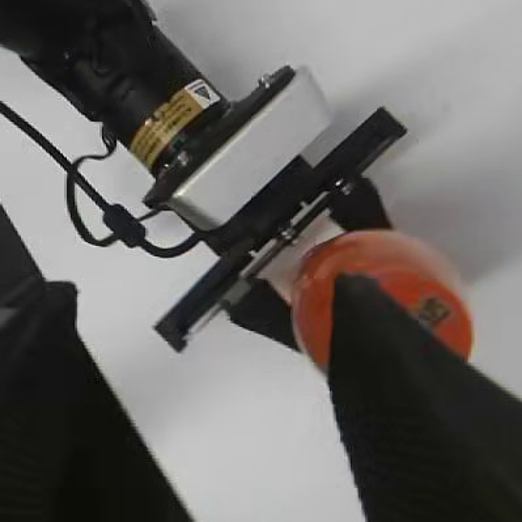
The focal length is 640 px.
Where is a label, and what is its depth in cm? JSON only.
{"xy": [196, 97], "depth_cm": 31.4}
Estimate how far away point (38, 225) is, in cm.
44.4
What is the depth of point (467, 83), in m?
0.405
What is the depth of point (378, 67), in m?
0.417
